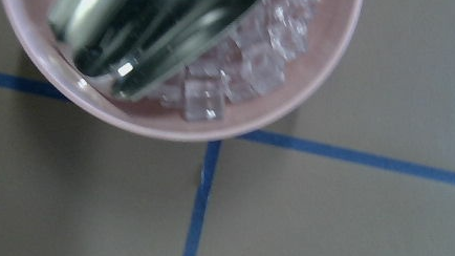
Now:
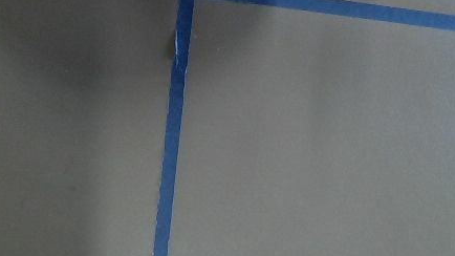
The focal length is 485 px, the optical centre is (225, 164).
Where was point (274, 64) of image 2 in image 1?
[284, 197]
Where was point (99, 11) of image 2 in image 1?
[138, 140]
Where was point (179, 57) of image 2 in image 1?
[204, 185]
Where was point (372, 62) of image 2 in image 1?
[368, 202]
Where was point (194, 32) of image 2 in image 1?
[219, 164]
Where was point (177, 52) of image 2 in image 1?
[203, 181]
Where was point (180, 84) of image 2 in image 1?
[202, 208]
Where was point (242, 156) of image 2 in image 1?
out of view
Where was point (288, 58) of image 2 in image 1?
[297, 193]
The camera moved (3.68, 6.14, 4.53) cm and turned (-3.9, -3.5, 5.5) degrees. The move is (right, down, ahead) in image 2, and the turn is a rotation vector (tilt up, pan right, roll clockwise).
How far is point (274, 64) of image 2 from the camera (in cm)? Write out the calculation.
Match in image 1: (284, 197)
Lens distortion: small
With the camera's turn undone = (284, 197) rotated by (3.9, 3.5, -5.5) degrees = (315, 157)
Parallax in y = 157 - 64 = 93 px
Pixels from centre = 157 - 164 = -7 px
Depth = (focal length × move down - pixels from centre × move ahead) / parallax = (485 × 6.14 - (-7) × 4.53) / 93 = (2977.9 - (-31.71)) / 93 = 3009.61 / 93 = 32.4 cm
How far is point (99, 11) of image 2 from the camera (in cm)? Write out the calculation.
Match in image 1: (138, 140)
Lens distortion: small
With the camera's turn undone = (138, 140) rotated by (3.9, 3.5, -5.5) degrees = (164, 114)
Parallax in y = 114 - 11 = 103 px
Pixels from centre = 114 - 164 = -50 px
Depth = (focal length × move down - pixels from centre × move ahead) / parallax = (485 × 6.14 - (-50) × 4.53) / 103 = (2977.9 - (-226.5)) / 103 = 3204.4 / 103 = 31.1 cm
